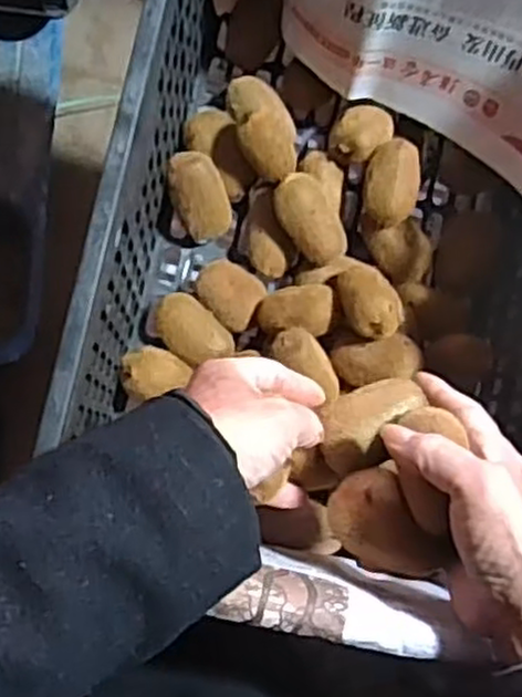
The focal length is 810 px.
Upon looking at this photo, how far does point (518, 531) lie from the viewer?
0.394m

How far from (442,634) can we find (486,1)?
1.468 feet

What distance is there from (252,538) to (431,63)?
0.439 metres

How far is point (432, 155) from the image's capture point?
744 millimetres

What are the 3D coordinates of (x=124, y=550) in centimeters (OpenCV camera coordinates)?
(-5.9, 8.8, 35.1)

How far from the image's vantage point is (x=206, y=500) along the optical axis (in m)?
0.372

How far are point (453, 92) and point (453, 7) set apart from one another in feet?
0.242

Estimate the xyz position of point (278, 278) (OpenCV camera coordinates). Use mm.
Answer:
(15, -61, 702)

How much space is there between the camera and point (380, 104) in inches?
27.47

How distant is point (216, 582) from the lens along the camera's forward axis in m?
0.382

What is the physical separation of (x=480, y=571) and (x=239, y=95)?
1.509ft

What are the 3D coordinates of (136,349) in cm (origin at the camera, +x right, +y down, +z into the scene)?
(-10.4, 0.1, 67.9)

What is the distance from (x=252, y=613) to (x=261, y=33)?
51.7 cm

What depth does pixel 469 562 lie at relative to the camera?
40.8cm

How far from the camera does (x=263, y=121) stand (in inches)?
25.70

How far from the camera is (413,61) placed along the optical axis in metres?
0.654

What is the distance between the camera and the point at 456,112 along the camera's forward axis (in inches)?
26.42

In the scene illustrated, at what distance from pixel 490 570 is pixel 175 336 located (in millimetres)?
352
